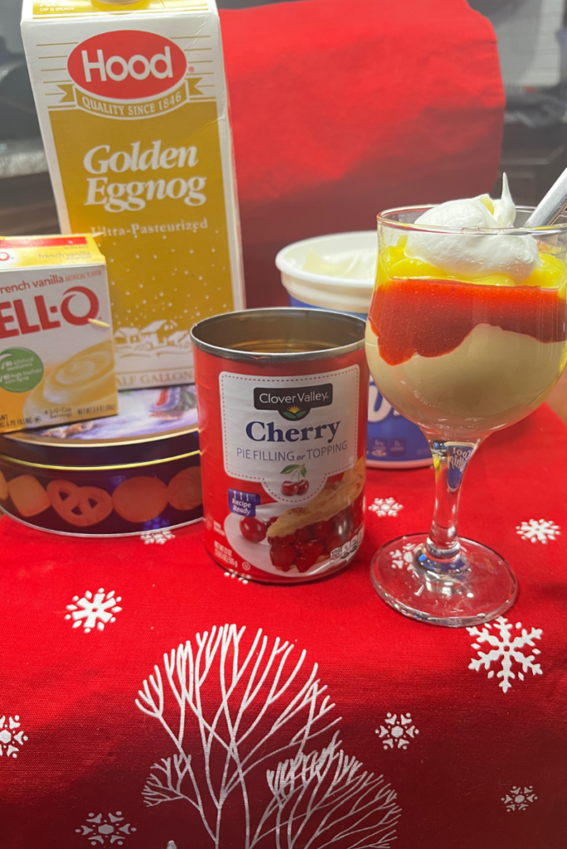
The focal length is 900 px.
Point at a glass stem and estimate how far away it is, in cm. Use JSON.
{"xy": [447, 498], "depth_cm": 40.5}
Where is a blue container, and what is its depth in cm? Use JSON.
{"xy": [355, 303], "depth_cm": 48.0}
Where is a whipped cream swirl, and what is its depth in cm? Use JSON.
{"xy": [475, 245], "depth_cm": 33.8}
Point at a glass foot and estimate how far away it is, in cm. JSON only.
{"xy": [444, 589], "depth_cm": 40.3}
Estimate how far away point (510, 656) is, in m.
0.371
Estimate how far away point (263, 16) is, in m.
0.598
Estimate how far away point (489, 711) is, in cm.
36.0
